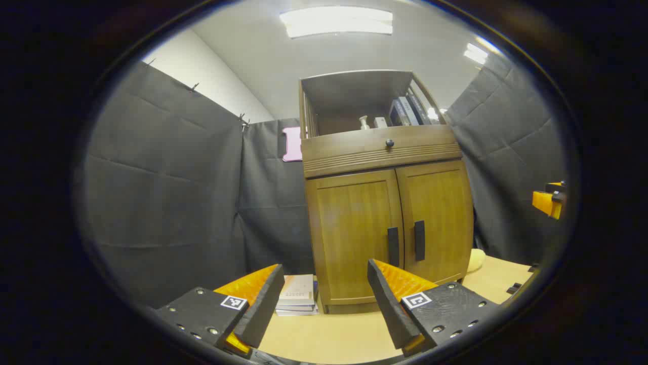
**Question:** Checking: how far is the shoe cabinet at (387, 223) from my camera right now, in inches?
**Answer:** 15.7 in

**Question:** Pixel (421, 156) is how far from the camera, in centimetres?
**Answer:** 40.1 cm

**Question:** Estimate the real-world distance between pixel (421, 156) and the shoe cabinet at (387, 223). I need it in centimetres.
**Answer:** 23.8 cm

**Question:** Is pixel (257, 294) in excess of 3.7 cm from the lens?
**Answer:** Yes

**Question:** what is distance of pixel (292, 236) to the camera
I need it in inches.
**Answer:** 39.1 in

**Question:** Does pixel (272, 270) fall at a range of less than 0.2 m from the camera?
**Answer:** Yes

